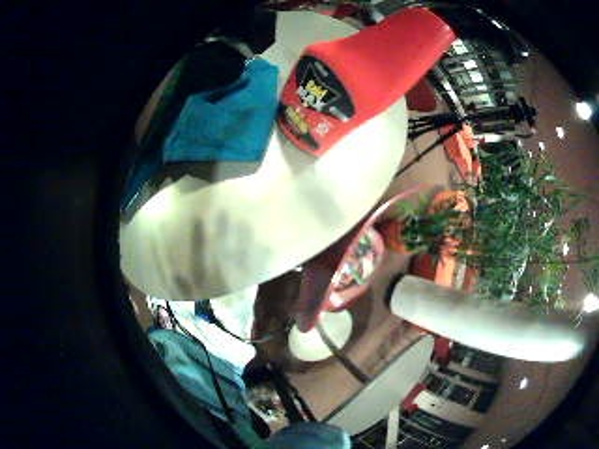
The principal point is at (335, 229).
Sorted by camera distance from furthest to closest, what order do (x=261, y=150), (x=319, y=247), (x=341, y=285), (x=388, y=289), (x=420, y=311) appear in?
(x=388, y=289)
(x=420, y=311)
(x=341, y=285)
(x=319, y=247)
(x=261, y=150)

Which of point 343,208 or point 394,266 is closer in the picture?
point 343,208

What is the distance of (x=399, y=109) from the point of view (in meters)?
0.299

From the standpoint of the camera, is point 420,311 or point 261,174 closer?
point 261,174

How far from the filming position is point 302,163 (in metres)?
0.191

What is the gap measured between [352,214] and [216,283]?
22.8 cm

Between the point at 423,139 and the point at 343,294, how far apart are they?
2.113 metres

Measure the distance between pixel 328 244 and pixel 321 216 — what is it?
0.145 feet

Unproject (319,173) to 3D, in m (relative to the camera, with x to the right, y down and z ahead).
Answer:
(-0.024, -0.085, 0.204)

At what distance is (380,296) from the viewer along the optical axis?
4.353ft

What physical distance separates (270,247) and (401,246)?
1.067 metres

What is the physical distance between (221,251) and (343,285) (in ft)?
1.916

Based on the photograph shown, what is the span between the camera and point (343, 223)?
227 mm

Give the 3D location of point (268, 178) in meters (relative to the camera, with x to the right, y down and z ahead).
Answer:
(-0.088, -0.068, 0.171)

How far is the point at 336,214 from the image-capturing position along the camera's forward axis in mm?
220

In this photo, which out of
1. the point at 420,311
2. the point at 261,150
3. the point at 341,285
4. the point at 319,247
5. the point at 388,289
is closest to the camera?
the point at 261,150

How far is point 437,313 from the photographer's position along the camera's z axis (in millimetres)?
840

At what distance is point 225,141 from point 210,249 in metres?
0.131

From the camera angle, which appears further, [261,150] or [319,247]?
[319,247]

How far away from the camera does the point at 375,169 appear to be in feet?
0.833

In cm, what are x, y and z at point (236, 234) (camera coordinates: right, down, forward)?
(-12.3, 0.7, 15.5)

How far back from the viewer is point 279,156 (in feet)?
0.576

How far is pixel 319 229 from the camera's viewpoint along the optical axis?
0.208m
